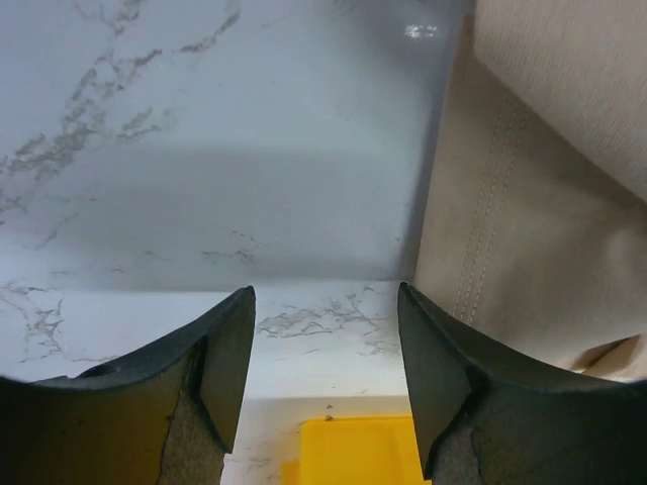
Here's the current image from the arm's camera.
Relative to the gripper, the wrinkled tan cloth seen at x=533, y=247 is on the right.
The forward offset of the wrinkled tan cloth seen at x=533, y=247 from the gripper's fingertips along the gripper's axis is 0.6 in.
